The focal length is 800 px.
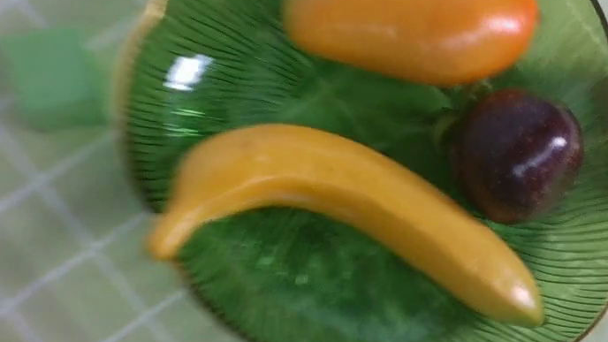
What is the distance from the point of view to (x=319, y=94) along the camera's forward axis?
1.353ft

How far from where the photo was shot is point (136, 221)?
413 millimetres

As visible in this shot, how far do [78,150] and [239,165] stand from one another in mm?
119

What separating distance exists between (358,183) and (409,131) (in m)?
0.082

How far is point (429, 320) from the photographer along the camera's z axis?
392mm

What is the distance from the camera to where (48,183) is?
1.349 ft

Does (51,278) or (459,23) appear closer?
(459,23)

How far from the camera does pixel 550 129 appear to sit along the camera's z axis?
0.352m

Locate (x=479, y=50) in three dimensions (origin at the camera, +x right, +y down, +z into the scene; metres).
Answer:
(0.077, -0.053, 0.352)

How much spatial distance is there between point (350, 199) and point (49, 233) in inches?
6.30

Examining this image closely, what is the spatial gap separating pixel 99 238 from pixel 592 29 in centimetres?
27.3

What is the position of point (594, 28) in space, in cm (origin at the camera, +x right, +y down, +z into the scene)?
(14.9, -7.3, 41.0)

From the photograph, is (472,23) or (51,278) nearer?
(472,23)

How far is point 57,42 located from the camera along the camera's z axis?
39.3cm

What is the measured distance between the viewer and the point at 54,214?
0.408 metres

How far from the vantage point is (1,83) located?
41.9 centimetres

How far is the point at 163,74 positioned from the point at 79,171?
7.3 cm

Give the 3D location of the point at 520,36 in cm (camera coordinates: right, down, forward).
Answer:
(9.7, -6.0, 35.7)

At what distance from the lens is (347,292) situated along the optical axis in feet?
1.288

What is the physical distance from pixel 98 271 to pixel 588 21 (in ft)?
0.917

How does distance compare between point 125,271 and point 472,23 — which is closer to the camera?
point 472,23
